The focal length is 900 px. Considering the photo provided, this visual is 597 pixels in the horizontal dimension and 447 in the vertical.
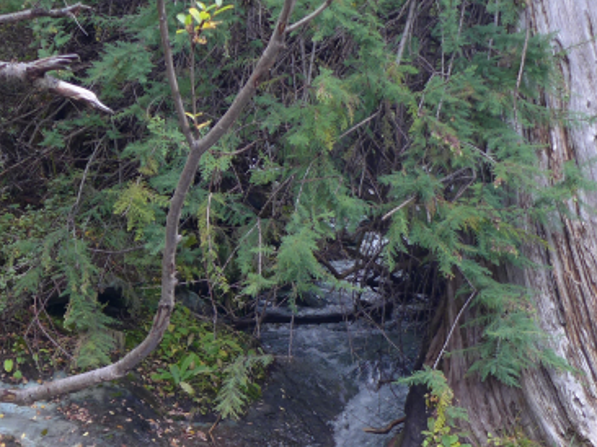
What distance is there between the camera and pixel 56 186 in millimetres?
5584

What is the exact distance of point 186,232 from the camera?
5.32 m

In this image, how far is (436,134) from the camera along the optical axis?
457 cm

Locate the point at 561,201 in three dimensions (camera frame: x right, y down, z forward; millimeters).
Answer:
(1347, -95, 4902)

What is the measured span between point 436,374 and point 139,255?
6.11 feet

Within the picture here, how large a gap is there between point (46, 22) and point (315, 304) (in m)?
2.94

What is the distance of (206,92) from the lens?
5144 millimetres

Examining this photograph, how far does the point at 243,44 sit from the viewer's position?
16.6ft

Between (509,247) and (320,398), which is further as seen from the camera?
(320,398)

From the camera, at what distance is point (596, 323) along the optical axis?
5123mm

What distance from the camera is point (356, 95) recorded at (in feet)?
15.2

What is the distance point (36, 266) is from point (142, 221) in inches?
34.1

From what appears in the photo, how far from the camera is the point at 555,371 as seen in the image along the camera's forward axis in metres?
5.03

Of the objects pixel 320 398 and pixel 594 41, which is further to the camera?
pixel 320 398

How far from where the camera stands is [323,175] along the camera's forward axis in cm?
474

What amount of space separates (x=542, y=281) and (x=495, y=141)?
89 centimetres

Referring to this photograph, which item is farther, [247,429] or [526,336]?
[247,429]

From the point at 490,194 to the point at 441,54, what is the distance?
81cm

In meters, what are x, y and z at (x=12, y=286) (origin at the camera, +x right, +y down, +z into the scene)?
(-1.85, 0.40, 5.66)

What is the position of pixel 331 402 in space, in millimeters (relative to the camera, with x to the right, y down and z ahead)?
(228, 1238, 6193)

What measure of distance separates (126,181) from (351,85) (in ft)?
5.10
